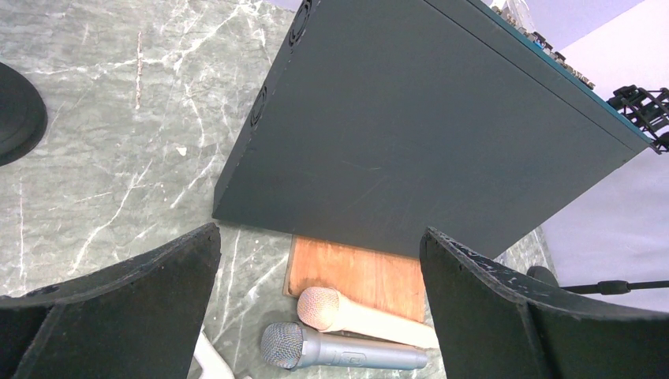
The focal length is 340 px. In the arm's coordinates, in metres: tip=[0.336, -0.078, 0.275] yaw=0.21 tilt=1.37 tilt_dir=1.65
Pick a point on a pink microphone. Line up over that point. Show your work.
Pink microphone: pixel (328, 312)
Spot straight below the gripper: (191, 299)
Offset right in the picture: about 0.135 m
Offset up in the picture: about -0.007 m
Picture right, in the arm's axes = (cos(yaw), sin(yaw)) = (cos(0.21), sin(0.21)) = (0.978, 0.208)
Picture up, in the arm's axes = (-sin(yaw), cos(yaw)) = (-0.208, 0.978)
Move = offset right * picture right + offset up * picture up = 0.135 * (0.978, 0.208) + (-0.007) * (-0.208, 0.978) = (0.133, 0.021) m
Goal = tip + move = (0.336, -0.078) + (0.133, 0.021) = (0.469, -0.057) m
Length of the move = sqrt(0.133^2 + 0.021^2) = 0.135 m
Lined up before the move (within 0.02 m)? 0.135 >= 0.02, so no
